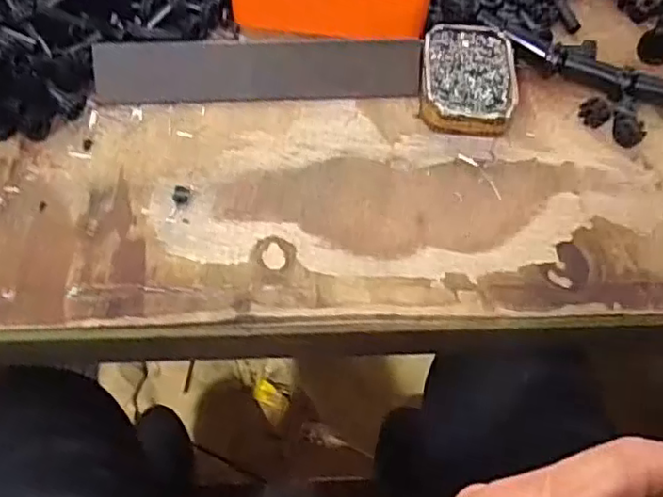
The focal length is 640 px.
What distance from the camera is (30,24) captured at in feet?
1.36

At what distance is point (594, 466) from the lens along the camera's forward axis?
0.20 m

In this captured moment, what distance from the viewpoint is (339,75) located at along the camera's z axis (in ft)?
1.44

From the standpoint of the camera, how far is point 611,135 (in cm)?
43.1

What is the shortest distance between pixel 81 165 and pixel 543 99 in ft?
1.03

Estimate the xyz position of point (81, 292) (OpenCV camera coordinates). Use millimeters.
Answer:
(-137, 24, 344)

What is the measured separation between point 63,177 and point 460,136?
0.833ft

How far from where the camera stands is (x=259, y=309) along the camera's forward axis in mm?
352

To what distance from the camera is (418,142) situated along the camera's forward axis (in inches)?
16.62

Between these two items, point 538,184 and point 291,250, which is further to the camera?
point 538,184

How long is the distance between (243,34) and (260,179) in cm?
13.3

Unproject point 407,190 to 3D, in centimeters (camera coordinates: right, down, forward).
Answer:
(4.8, -3.7, 40.5)

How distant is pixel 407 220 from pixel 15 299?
0.752ft

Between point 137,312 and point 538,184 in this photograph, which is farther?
point 538,184

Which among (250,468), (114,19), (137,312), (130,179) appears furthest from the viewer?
(250,468)

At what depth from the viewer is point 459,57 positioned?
1.457 feet

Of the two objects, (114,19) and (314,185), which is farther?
(114,19)

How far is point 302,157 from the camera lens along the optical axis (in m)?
0.41

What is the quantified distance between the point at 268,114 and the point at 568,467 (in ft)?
0.98

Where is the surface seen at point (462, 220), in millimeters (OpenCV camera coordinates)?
(80, -17, 394)

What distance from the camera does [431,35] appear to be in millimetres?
449

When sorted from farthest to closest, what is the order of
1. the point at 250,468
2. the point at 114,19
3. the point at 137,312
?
the point at 250,468 → the point at 114,19 → the point at 137,312

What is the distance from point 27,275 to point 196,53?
178mm
